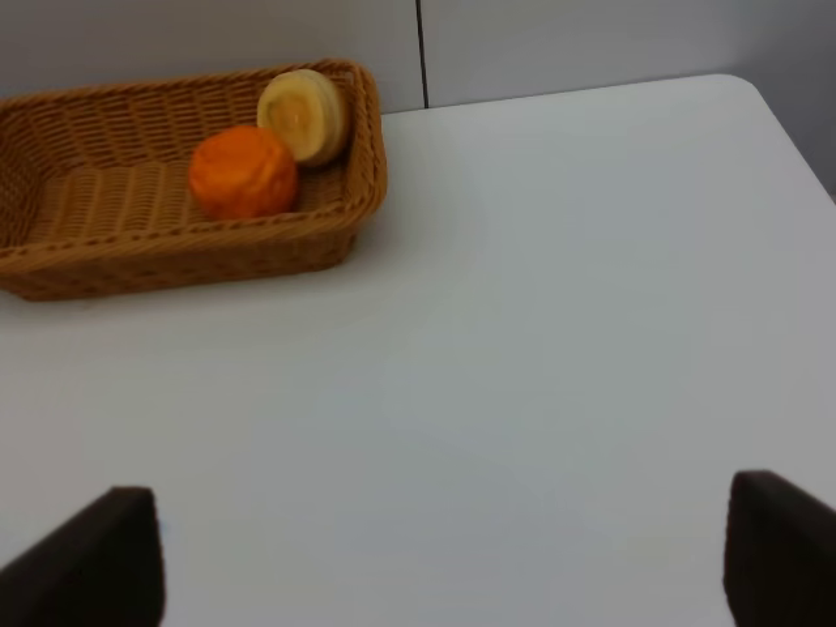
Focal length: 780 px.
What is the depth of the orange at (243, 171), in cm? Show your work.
Real size ≈ 7.3 cm
Edge pixels: (188, 177), (296, 166)
Apparent size = √((296 - 188)² + (177 - 166)²) = 109 px
Depth = focal length · real size / apparent size = 780 · 7.3 / 109 = 52.2 cm
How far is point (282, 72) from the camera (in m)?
0.602
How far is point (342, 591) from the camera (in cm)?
38.4
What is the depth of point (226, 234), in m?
0.480
